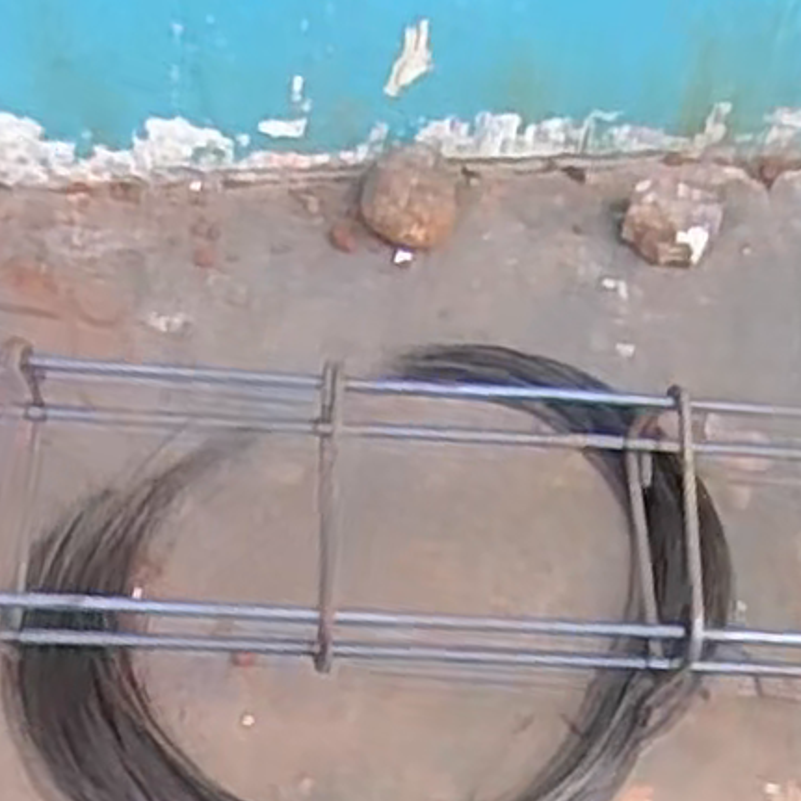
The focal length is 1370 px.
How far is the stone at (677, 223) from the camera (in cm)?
96.4
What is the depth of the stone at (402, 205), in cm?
95.4
